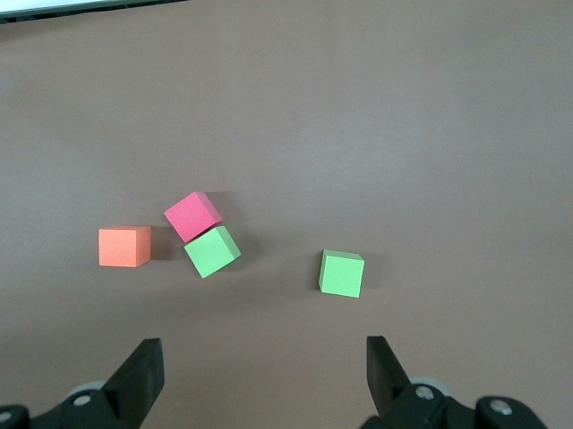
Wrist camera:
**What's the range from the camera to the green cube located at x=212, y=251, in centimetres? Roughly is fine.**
54 centimetres

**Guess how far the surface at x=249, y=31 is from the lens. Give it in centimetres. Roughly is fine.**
57 centimetres

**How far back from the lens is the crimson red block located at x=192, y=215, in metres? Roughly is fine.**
0.54 metres

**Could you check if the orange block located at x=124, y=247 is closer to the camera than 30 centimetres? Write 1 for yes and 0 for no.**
0

